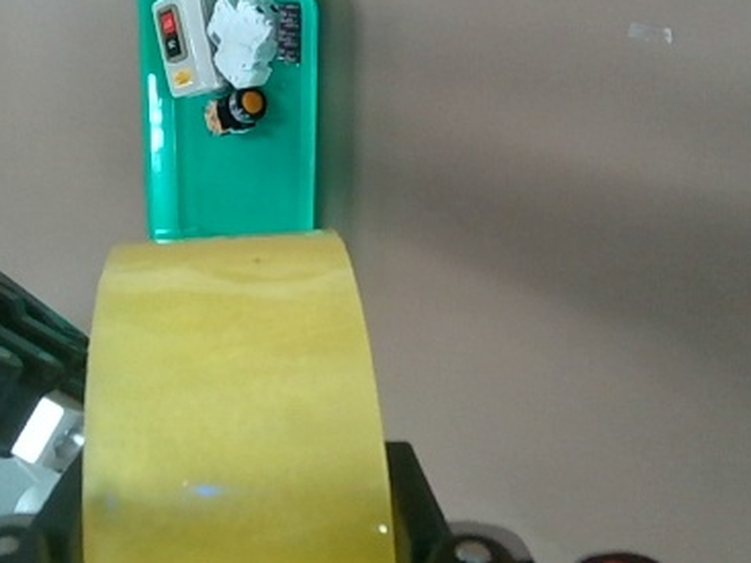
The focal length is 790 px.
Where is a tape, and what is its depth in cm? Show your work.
Position in the image: (238, 555)
Edge pixels: (84, 467), (384, 453)
Apparent size = √((384 - 84)² + (467 - 453)²) = 300 px
Actual size ≈ 4.9 cm
Depth = focal length × actual size / apparent size = 790 × 4.9 / 300 = 12.9 cm
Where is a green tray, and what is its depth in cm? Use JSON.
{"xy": [238, 183], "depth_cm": 83.2}
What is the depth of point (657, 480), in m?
0.567
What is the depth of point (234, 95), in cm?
76.5
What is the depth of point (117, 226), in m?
1.048
